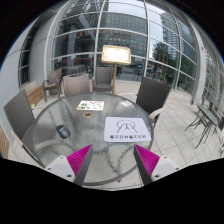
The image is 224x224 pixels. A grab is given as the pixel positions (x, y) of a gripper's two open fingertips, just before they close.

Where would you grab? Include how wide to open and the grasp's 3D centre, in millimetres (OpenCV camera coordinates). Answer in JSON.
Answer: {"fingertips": [[57, 134], [68, 128]], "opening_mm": 82, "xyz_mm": [-281, 114, 435]}

